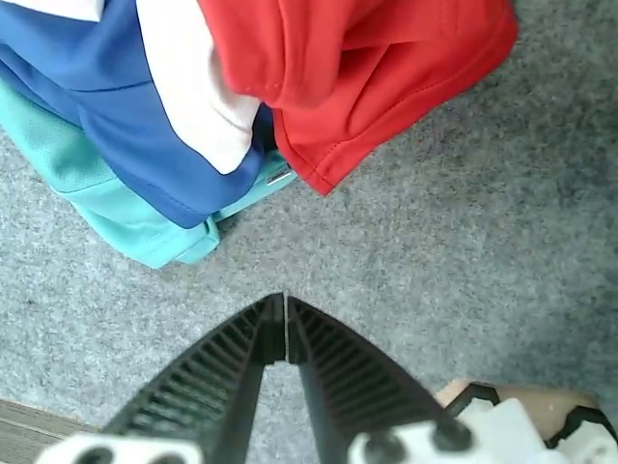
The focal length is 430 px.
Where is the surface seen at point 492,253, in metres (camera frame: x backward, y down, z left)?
(-0.226, 0.011, -0.096)

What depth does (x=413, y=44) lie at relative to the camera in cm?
17.6

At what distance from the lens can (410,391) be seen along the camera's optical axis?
89mm

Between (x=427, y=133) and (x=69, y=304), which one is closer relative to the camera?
(x=427, y=133)

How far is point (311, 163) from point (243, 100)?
0.228ft

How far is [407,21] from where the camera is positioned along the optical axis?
0.17m

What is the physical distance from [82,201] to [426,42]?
0.18 metres

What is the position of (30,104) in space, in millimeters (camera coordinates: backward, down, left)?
(-191, -56, 121)

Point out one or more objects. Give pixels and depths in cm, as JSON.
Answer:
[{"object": "red shirt", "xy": [357, 68], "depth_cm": 18.0}]

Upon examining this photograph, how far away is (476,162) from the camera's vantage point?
0.22 metres

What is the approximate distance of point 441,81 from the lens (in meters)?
0.20

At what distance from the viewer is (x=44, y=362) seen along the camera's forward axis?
295 mm

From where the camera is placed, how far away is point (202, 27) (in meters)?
0.12

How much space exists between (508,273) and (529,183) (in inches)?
1.84

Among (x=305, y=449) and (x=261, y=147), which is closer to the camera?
(x=261, y=147)

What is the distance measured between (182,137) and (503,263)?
168 millimetres

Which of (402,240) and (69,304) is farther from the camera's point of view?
(69,304)

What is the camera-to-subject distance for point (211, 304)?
265mm
